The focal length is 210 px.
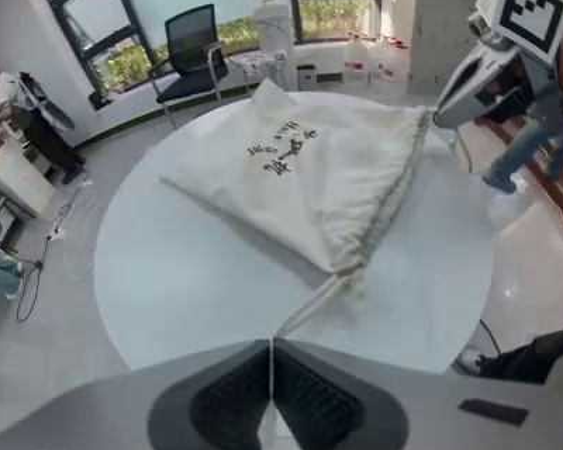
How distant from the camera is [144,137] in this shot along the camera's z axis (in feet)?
6.040

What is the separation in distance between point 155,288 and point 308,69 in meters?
2.214

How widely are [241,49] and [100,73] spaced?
1.787 m

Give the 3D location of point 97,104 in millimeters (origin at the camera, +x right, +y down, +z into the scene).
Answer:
(-2145, -1481, 1823)

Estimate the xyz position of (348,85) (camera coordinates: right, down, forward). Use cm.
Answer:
(68.6, -142.1, 190.8)

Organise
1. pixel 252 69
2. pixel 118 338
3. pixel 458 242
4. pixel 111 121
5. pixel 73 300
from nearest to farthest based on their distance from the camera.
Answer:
pixel 118 338
pixel 458 242
pixel 73 300
pixel 252 69
pixel 111 121

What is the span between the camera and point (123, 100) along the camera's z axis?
1.861 meters

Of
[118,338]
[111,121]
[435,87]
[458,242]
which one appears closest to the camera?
[118,338]

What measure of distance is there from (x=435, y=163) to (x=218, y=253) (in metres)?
0.272

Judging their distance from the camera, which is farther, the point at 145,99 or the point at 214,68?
the point at 145,99

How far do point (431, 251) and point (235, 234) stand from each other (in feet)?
0.585

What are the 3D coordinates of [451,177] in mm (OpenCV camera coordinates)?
(202, -58, 216)

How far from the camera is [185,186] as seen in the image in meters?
0.227

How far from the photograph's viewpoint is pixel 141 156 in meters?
1.594

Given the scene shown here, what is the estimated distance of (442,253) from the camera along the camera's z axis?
165mm

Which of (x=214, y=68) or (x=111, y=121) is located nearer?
(x=214, y=68)

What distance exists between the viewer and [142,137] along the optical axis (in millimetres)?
1846

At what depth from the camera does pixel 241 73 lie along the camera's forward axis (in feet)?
6.228

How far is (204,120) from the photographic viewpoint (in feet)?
1.113

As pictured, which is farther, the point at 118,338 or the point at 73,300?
the point at 73,300

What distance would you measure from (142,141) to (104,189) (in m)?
0.662

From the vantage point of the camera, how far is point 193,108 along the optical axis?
203.3 cm

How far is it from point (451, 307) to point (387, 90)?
225.6 cm
